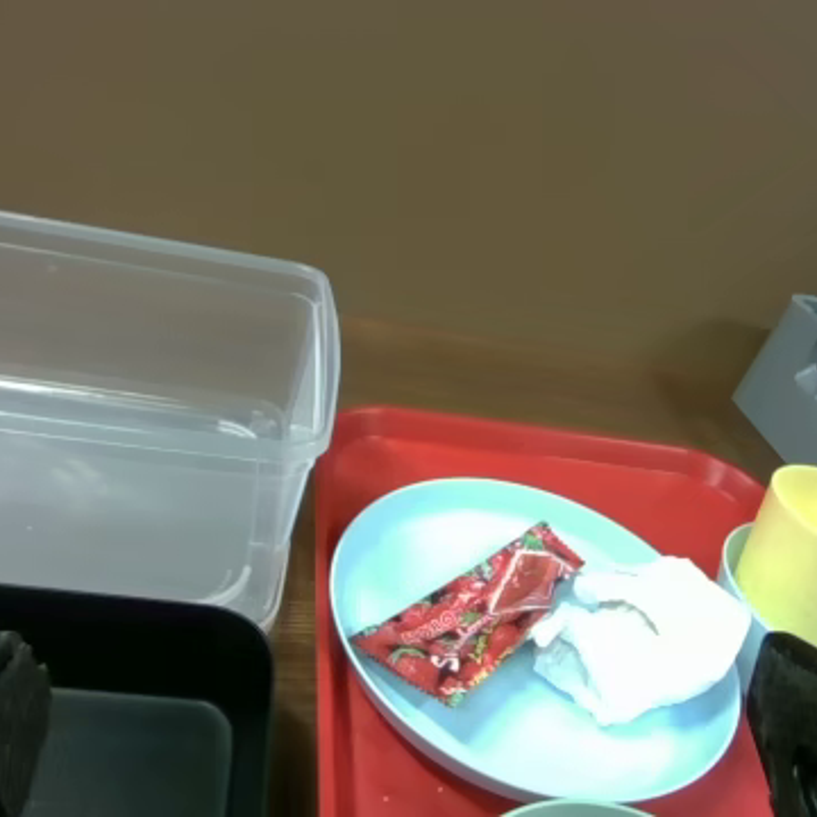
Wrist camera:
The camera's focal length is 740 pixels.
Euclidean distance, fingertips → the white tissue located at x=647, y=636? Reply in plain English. The straight-line distance between the gripper tips and the white tissue located at x=647, y=636 is 244mm.
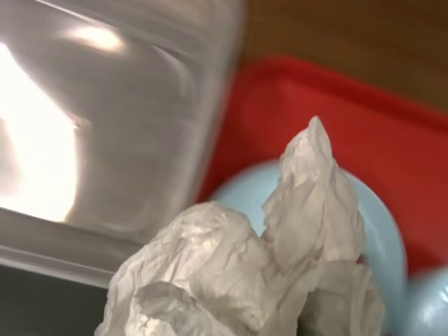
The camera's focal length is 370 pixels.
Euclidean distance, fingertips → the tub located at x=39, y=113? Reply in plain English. The straight-line distance between the gripper tips and the tub located at x=39, y=113 is 272mm.
